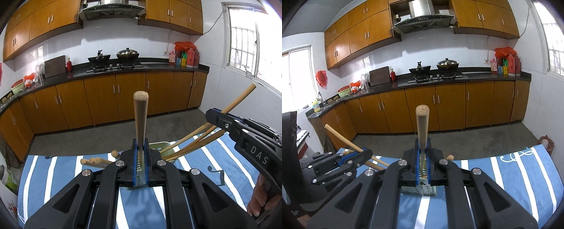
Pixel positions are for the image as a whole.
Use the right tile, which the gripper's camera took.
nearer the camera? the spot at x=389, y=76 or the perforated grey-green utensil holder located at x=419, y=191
The perforated grey-green utensil holder located at x=419, y=191, I think.
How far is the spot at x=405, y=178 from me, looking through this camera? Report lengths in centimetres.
I'd say 6.4 cm.
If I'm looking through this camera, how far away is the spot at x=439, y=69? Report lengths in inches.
About 55.0 in from the camera.
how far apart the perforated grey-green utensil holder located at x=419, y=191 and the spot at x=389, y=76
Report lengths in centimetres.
Around 184.5 cm.
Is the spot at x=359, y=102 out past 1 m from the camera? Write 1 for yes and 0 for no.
1
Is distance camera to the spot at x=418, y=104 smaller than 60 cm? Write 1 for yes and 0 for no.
0
